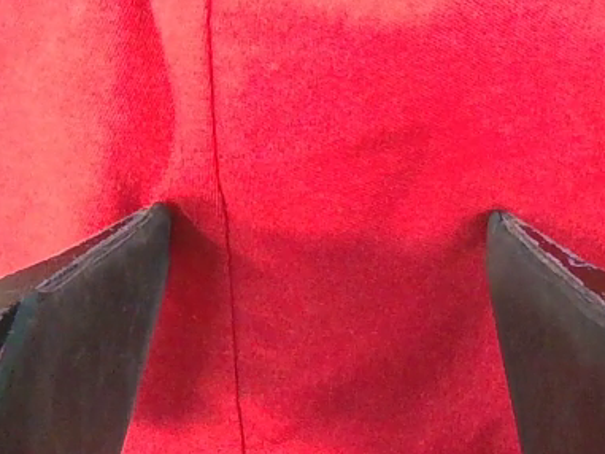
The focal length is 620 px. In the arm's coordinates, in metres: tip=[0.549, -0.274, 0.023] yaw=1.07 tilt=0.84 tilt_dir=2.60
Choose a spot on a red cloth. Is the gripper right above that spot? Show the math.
Red cloth: at (343, 11)
Where the gripper would land: (325, 223)
Offset right in the picture ≈ 0.003 m
Offset up in the picture ≈ 0.048 m
Picture right, in the arm's axes = (cos(yaw), sin(yaw)) = (cos(1.07), sin(1.07)) = (0.480, 0.877)
Picture up, in the arm's axes = (-sin(yaw), cos(yaw)) = (-0.877, 0.480)
Move = offset right × picture right + offset up × picture up = 0.003 × (0.480, 0.877) + 0.048 × (-0.877, 0.480) = (-0.041, 0.026) m
New position = tip + move = (0.549, -0.274) + (-0.041, 0.026) = (0.508, -0.248) m
Length of the move = √((-0.041)² + 0.026²) = 0.049 m
Lined up (within 0.02 m)? 0.049 ≥ 0.02, so no
